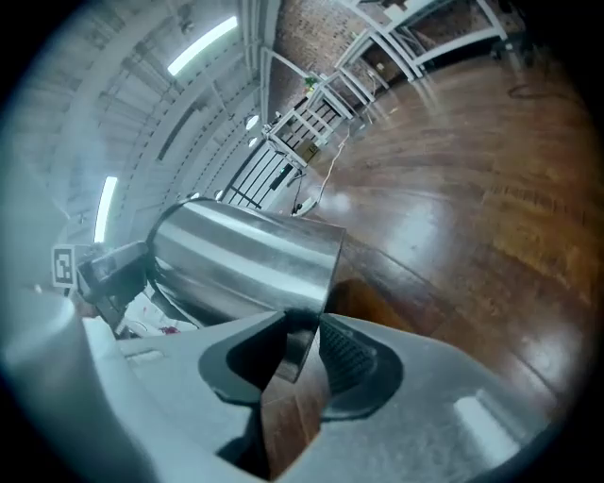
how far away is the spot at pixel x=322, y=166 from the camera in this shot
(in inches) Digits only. 45.9
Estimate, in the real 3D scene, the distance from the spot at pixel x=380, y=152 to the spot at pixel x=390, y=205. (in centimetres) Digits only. 35.2
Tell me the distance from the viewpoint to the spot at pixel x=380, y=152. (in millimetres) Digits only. 499
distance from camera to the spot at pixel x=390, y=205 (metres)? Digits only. 0.322
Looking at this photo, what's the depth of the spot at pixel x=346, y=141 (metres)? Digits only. 1.023
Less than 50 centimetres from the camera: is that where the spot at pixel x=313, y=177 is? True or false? False.
